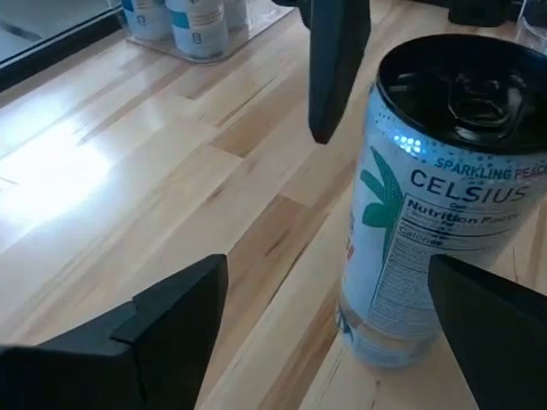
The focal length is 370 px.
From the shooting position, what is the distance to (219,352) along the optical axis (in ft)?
0.690

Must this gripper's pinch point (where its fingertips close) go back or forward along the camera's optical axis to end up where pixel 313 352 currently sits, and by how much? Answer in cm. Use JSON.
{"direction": "forward", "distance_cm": 9.7}

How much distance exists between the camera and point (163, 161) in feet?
1.039

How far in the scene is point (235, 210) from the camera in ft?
0.909

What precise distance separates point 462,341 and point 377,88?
7.0cm

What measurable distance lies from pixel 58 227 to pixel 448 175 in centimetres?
27.5

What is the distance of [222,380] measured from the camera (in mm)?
200

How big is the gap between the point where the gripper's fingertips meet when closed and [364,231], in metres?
0.027

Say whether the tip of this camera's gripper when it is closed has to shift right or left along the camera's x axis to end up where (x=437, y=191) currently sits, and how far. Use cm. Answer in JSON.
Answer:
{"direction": "right", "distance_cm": 2.6}

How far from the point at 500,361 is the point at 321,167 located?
0.774ft

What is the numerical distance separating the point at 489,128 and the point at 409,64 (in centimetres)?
3.1

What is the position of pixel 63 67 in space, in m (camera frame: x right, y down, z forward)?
(-0.232, -0.152, 0.425)

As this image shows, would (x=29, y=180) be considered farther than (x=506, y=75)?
Yes

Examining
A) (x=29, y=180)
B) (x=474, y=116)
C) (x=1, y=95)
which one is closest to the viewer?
(x=474, y=116)

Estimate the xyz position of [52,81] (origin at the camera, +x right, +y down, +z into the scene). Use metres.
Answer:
(-0.233, -0.131, 0.407)

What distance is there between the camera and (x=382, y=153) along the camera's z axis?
10.3cm

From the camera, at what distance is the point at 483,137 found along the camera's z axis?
8.6 cm

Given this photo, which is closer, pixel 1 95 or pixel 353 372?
pixel 353 372

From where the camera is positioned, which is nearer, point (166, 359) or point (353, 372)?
point (166, 359)

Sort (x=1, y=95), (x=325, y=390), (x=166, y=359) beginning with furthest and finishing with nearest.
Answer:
(x=1, y=95) → (x=325, y=390) → (x=166, y=359)

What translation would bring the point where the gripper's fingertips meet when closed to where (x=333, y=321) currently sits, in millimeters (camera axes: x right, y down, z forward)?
(18, 49, 108)

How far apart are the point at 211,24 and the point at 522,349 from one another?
1.338ft

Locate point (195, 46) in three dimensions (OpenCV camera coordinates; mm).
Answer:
(-83, -171, 405)

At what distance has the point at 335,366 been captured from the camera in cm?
20.0

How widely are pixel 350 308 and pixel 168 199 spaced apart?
17.4cm

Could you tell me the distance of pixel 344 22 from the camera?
11.1 centimetres

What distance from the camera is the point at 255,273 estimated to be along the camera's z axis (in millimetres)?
241
